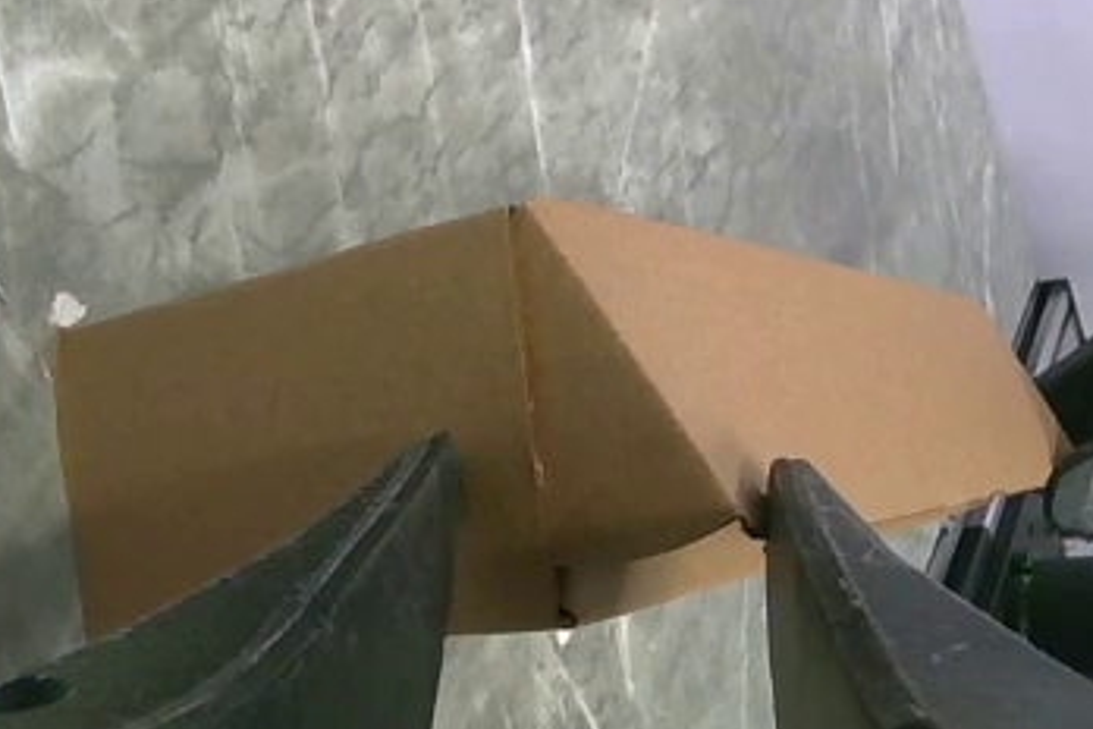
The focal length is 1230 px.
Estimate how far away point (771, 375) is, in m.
0.17
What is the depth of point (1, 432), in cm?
18.3
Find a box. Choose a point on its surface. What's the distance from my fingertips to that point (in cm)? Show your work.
Where the fingertips would meet: pixel (606, 481), depth ≈ 14.9 cm
Box: pixel (620, 372), depth ≈ 14.4 cm
Forward = object depth - fingertip depth = 14.4 - 14.9 = -0.5 cm
Right of the fingertips ≈ 0.2 cm
Down from the fingertips ≈ -1.3 cm
Straight-line distance = √(forward² + right² + down²) = √((-0.5)² + 0.2² + (-1.3)²) = 1.4 cm
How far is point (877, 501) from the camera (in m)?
0.18
